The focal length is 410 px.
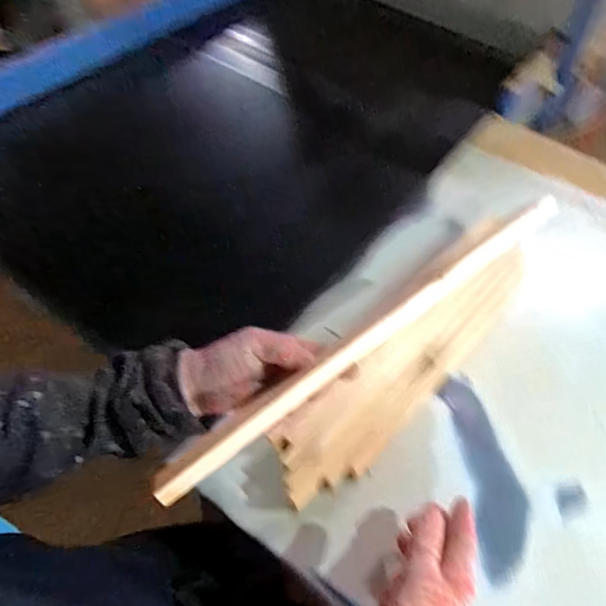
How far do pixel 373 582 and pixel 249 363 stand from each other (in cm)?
28.1

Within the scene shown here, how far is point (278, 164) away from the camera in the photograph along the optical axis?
3.731ft

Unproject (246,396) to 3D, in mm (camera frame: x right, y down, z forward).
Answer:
(-52, 98, 419)

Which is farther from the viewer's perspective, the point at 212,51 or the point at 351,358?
the point at 212,51

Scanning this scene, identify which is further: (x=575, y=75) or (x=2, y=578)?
(x=575, y=75)

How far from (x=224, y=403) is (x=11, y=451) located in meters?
0.181

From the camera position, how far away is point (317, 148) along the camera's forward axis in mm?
1105

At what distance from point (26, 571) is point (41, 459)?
0.163 metres

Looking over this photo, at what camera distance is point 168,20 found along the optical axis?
4.033ft

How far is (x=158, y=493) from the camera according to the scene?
0.327m

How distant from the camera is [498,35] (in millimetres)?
1084

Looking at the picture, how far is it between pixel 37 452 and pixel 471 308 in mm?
519

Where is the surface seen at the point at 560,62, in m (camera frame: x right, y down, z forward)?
(0.577, -0.521, 0.913)

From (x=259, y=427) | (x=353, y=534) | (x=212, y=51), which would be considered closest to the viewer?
(x=259, y=427)

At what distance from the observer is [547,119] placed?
1005 mm

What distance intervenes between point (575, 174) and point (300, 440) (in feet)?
2.518

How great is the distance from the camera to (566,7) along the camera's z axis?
38.93 inches

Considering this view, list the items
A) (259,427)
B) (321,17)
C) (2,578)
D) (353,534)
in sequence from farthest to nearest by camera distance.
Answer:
(321,17)
(353,534)
(259,427)
(2,578)

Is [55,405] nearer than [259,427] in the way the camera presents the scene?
No

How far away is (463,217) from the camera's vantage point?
2.511 ft

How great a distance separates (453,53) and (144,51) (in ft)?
2.510

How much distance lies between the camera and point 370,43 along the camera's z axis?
1314 mm

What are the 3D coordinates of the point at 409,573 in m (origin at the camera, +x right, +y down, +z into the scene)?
(0.094, 0.238, 0.321)
